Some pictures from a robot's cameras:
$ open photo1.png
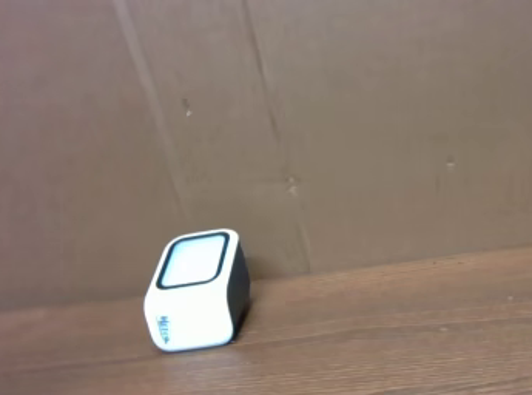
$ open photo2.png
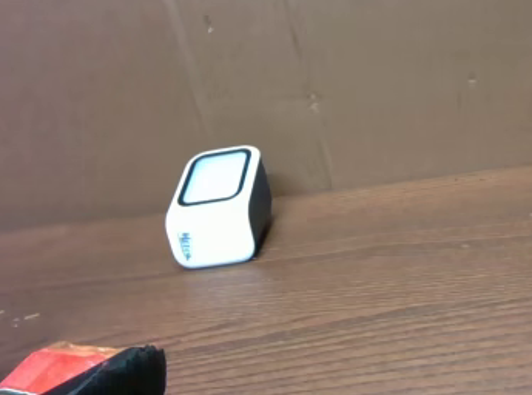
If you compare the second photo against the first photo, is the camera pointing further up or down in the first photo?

up

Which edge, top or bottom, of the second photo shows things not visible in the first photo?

bottom

